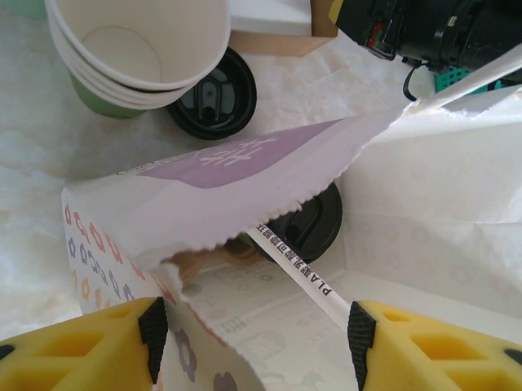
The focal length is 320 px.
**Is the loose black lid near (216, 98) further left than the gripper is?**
yes

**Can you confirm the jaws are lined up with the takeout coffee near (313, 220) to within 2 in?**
no

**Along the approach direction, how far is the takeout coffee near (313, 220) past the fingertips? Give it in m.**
Looking down the gripper's axis, the fingertips are behind the takeout coffee near (313, 220) by 0.233 m.

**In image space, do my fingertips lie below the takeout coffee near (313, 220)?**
Yes.

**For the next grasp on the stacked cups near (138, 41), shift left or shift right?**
From the hand's current position, the stacked cups near (138, 41) is to the left.

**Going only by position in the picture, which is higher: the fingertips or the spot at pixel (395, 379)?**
The fingertips are higher in the picture.

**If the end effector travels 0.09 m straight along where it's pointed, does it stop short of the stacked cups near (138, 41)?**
yes

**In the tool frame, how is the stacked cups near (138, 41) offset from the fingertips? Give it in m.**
Using the gripper's own axes, the move from the fingertips to the stacked cups near (138, 41) is 0.095 m to the left, 0.073 m up and 0.209 m forward.

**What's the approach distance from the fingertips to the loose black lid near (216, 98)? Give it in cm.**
The axial distance from the jaws to the loose black lid near (216, 98) is 26.5 cm.

